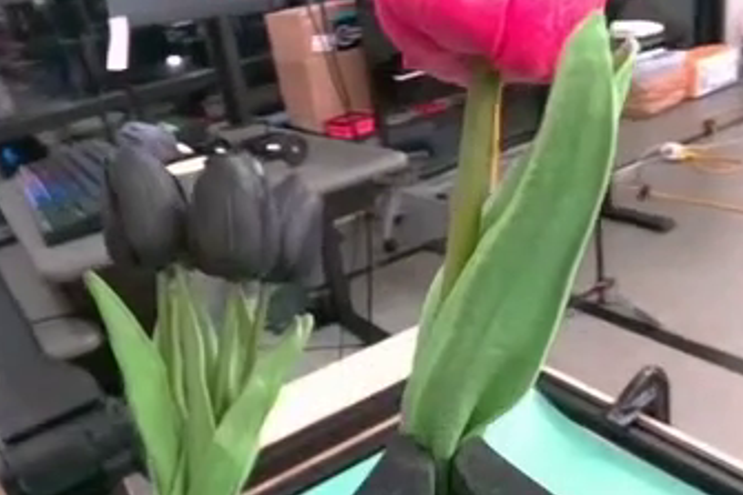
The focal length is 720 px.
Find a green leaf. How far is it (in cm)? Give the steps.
Pixel: (495, 320)
Edge pixels: (493, 223), (578, 266)
Apparent size = √((578 - 493)² + (266 - 223)²) = 95 px
Actual size ≈ 1.3 cm
Depth = focal length · actual size / apparent size = 720 · 1.3 / 95 = 9.9 cm
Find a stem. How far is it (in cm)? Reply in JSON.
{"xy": [486, 85], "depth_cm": 9.8}
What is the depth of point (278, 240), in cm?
27.2
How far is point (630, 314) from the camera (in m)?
2.472
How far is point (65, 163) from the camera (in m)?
1.113
